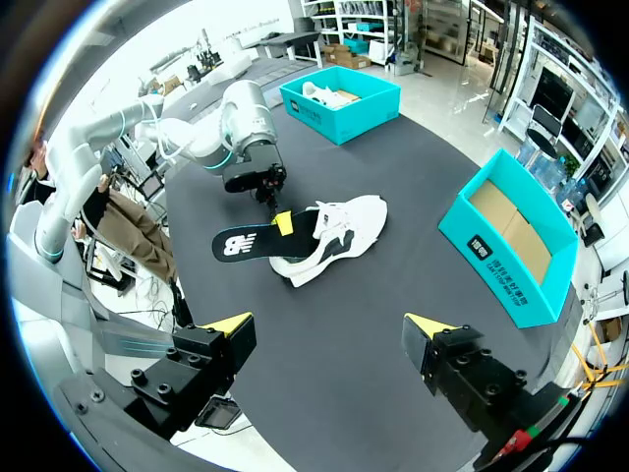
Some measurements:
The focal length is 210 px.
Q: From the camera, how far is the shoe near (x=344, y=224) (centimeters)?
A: 41.1 cm.
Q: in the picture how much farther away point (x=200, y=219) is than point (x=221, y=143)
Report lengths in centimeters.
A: 22.4 cm.
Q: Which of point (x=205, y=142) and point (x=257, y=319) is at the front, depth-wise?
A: Point (x=205, y=142).
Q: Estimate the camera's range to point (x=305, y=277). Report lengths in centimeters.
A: 42.4 cm.
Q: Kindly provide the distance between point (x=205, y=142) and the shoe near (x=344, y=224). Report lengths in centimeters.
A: 34.6 cm.
